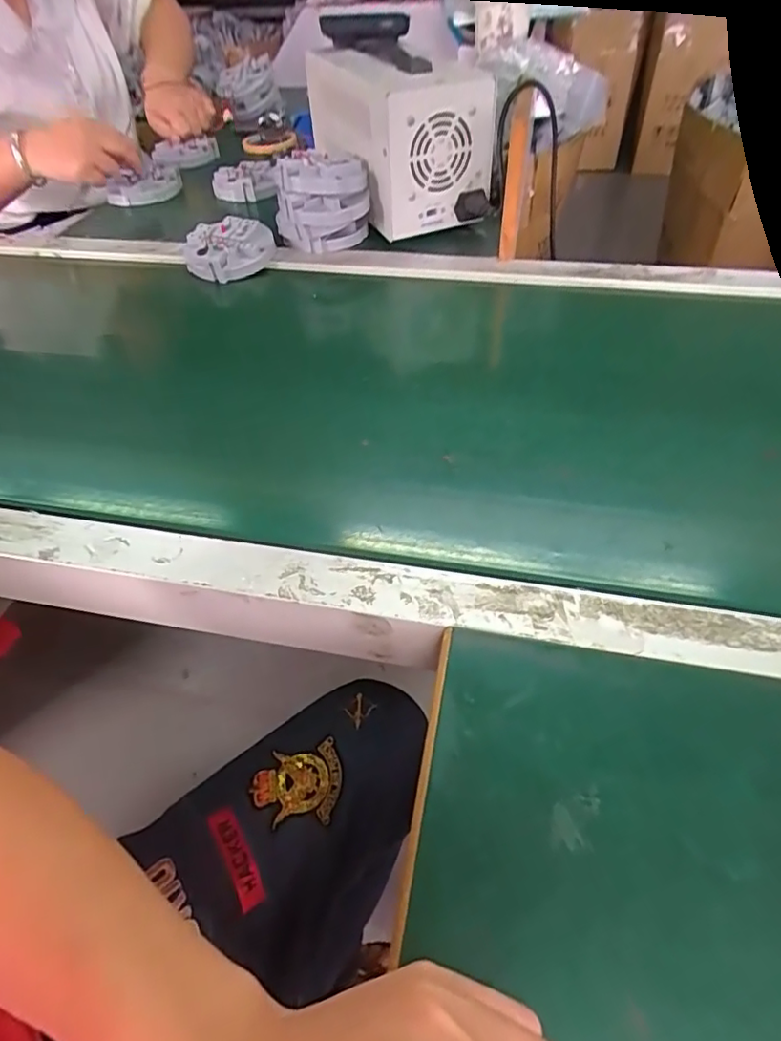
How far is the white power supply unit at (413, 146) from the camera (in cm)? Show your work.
Edge pixels: (391, 64), (391, 243)
Real span ≈ 22.2 cm
Span in the image = 243 - 64 = 179 px
Focal length ≈ 570 px
Depth = focal length · real span / span in the image = 570 · 22.2 / 179 = 70.7 cm
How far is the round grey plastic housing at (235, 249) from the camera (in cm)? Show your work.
Edge pixels: (183, 249), (276, 249)
Real span ≈ 11.0 cm
Span in the image = 276 - 183 = 93 px
Depth = focal length · real span / span in the image = 570 · 11.0 / 93 = 67.4 cm
